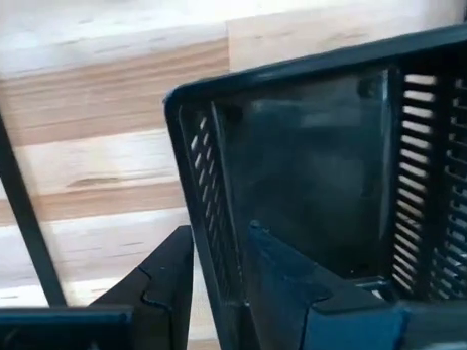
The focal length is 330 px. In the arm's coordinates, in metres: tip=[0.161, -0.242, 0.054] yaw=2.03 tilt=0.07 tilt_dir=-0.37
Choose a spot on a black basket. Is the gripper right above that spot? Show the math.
Black basket: pixel (340, 142)
Where the gripper would land: (216, 201)
Error right in the image ≈ 0.061 m
Error up in the image ≈ 0.015 m
Image right, in the arm's axes = (cos(yaw), sin(yaw)) = (cos(2.03), sin(2.03)) = (-0.443, 0.896)
Image up, in the arm's axes = (-sin(yaw), cos(yaw)) = (-0.896, -0.443)
Move = error right * image right + error up * image up = 0.061 * (-0.443, 0.896) + 0.015 * (-0.896, -0.443) = (-0.040, 0.048) m
New position = tip + move = (0.161, -0.242) + (-0.040, 0.048) = (0.121, -0.194) m
Length of the move = sqrt((-0.040)^2 + 0.048^2) = 0.062 m
Lined up (within 0.02 m)? 0.062 >= 0.02, so no
